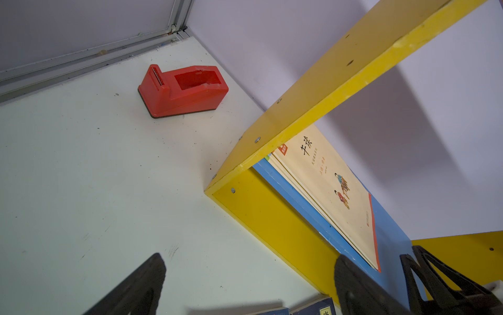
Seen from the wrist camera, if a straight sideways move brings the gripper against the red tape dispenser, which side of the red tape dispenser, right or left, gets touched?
Right.
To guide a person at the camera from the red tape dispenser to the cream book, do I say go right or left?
Right.
